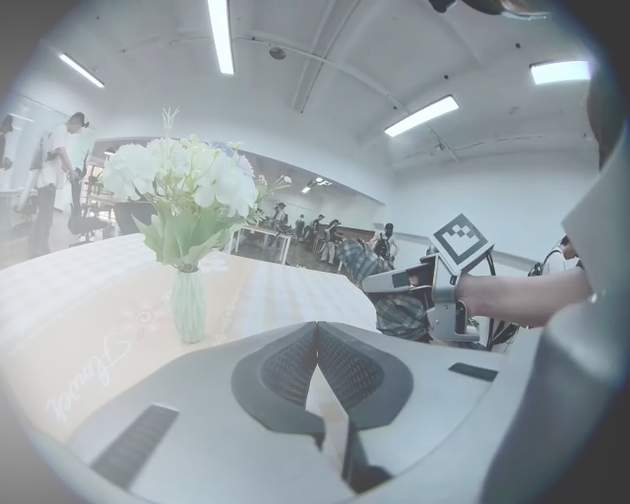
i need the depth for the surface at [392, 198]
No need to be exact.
17 feet.
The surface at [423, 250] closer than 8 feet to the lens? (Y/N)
N.
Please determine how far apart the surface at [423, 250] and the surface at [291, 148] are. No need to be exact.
17 feet.
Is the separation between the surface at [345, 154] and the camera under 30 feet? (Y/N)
Y.
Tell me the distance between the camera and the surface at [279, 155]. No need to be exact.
13 feet.
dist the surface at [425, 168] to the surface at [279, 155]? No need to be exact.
16 feet.
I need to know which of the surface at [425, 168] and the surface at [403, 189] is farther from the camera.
The surface at [403, 189].
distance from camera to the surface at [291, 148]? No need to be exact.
13 feet.
